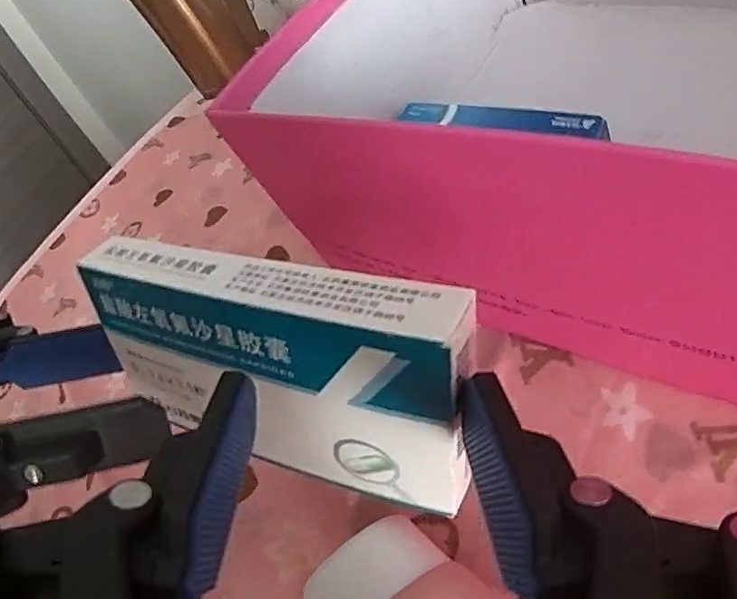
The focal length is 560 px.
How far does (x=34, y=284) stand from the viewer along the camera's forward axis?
0.402 m

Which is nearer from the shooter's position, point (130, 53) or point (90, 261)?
point (90, 261)

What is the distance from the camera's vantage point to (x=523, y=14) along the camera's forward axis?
0.324 metres

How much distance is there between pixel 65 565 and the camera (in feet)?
0.200

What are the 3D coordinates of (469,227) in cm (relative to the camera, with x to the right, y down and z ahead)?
(2.9, -2.1, 15.8)

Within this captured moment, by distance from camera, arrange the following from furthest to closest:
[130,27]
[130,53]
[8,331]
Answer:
[130,53] > [130,27] > [8,331]

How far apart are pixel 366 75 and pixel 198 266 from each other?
0.532 ft

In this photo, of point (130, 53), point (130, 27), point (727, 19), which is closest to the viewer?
point (727, 19)

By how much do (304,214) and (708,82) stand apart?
8.27 inches

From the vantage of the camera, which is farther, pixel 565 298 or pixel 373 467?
pixel 565 298

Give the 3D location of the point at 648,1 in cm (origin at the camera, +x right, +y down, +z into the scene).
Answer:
(17.5, -17.8, 27.5)

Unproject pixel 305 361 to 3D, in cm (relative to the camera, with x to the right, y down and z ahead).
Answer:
(-1.4, 1.4, 12.5)

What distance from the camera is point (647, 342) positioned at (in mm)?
153

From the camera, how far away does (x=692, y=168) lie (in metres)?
0.090

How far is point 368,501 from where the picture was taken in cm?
19.3

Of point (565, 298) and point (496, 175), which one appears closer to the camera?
point (496, 175)

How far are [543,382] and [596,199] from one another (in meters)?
0.094

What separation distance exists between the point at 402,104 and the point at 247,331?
0.636 feet

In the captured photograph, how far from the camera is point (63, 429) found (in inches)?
4.87

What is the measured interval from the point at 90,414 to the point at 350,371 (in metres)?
0.069

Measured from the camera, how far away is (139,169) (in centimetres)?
44.8

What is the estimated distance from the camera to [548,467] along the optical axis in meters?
0.088

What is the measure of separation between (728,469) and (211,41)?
0.485 m
